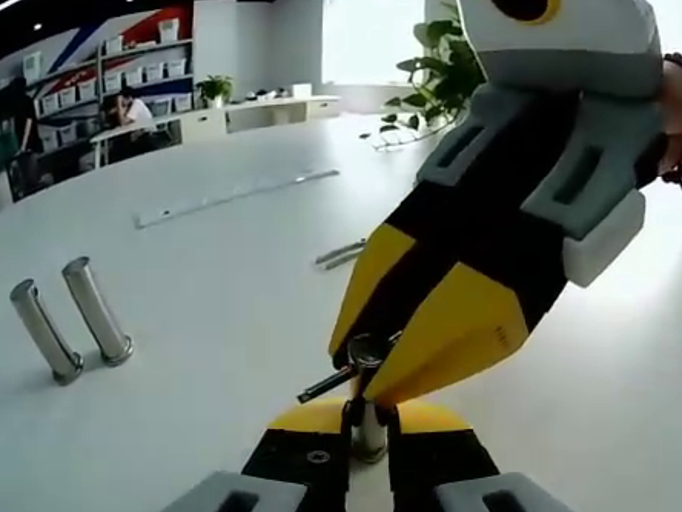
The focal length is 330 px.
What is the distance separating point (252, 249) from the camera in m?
0.279

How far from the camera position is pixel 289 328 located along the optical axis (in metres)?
0.194

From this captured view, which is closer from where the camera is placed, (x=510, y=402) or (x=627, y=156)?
(x=627, y=156)

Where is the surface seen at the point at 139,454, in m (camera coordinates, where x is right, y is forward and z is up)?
(-0.098, 0.111, -0.093)

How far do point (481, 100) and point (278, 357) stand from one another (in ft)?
0.536

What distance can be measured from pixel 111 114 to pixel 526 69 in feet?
14.512

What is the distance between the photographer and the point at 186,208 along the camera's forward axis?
0.373 metres

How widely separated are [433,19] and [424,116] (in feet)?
8.351

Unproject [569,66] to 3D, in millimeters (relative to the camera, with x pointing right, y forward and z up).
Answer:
(74, 74, 63)

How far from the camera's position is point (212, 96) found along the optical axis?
2.887 m

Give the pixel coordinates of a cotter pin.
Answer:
[329,385]

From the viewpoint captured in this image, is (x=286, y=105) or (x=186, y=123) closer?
(x=186, y=123)

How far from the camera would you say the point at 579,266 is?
2.69 inches

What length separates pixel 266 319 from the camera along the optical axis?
0.201 meters

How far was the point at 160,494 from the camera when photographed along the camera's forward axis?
0.314ft

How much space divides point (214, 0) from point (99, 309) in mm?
6029

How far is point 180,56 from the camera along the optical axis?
4.012 metres

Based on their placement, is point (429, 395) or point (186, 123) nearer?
point (429, 395)
